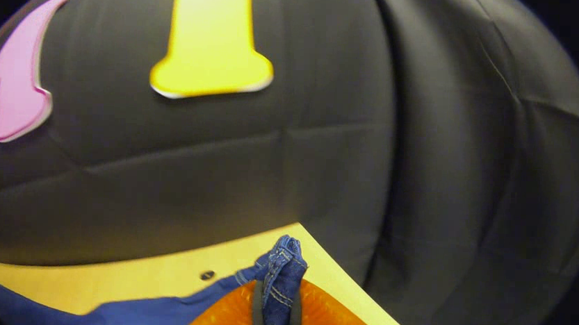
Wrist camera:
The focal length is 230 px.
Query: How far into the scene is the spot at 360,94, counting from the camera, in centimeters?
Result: Roughly 43.8 cm from the viewpoint.
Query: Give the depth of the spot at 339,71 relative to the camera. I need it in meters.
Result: Close to 0.403 m.
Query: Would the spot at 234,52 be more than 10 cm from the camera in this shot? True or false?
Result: true
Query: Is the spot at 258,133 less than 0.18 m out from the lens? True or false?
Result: false
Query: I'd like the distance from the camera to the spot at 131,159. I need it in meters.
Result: It's roughly 0.303 m from the lens.
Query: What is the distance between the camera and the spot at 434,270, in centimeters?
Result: Somewhere near 43.9 cm.
